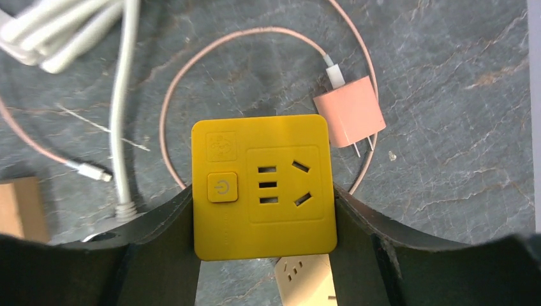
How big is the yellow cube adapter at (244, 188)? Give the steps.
Actual span ≈ 5.9 cm
Endpoints: (192, 191), (333, 183)
Span in the image = sqrt((333 - 192)^2 + (191 - 183)^2) = 141 px
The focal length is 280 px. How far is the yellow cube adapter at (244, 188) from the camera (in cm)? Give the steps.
Depth = focal length * actual span / span in the image = 280 * 5.9 / 141 = 11.7 cm
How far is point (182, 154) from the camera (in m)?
0.21
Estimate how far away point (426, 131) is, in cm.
24.4
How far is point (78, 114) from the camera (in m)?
0.20
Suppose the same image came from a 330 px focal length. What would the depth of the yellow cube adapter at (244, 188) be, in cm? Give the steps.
Depth = focal length * actual span / span in the image = 330 * 5.9 / 141 = 13.8 cm
